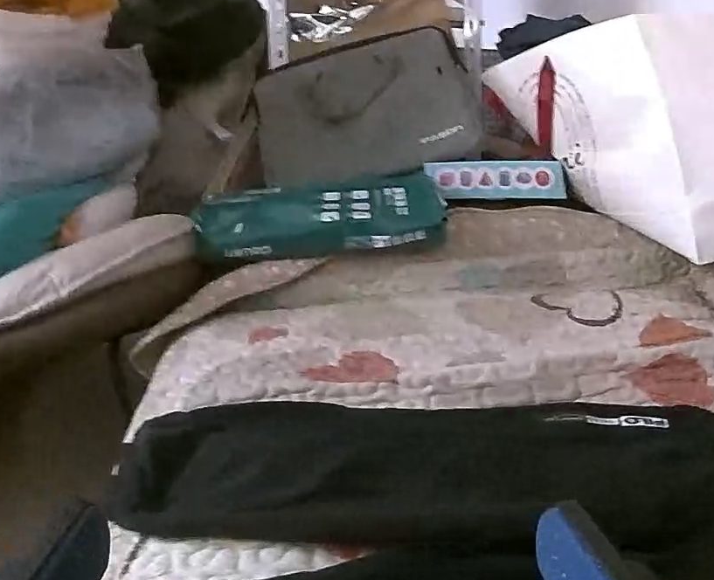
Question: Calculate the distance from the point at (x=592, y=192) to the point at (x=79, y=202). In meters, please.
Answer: 0.743

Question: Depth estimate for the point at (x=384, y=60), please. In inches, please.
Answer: 35.0

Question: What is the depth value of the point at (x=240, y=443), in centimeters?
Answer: 39.9

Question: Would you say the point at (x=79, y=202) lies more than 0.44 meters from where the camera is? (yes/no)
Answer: Yes.

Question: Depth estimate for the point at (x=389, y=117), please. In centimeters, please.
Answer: 86.5

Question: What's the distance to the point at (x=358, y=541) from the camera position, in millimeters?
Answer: 304

